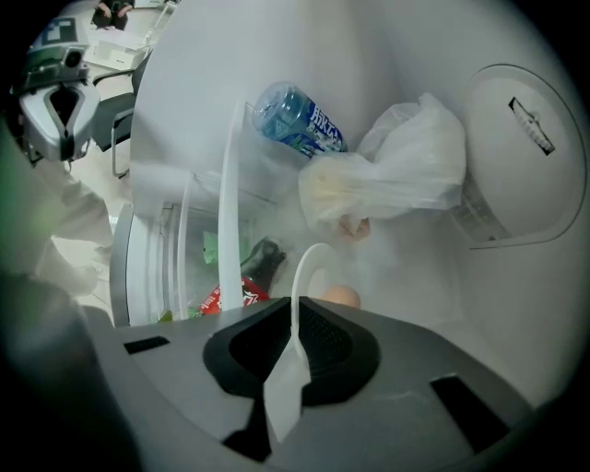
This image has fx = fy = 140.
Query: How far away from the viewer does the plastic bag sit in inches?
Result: 4.3 in
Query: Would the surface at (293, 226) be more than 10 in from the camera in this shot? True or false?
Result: true
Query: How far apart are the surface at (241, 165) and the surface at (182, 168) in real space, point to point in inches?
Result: 5.2 in
